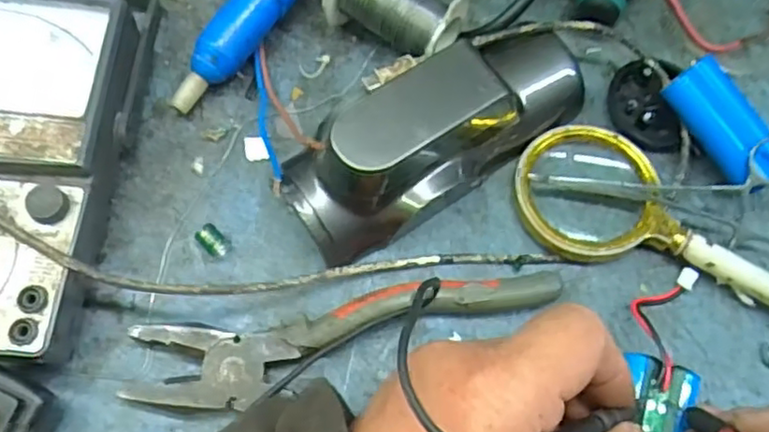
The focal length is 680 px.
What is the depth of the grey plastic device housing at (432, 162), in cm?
31.4
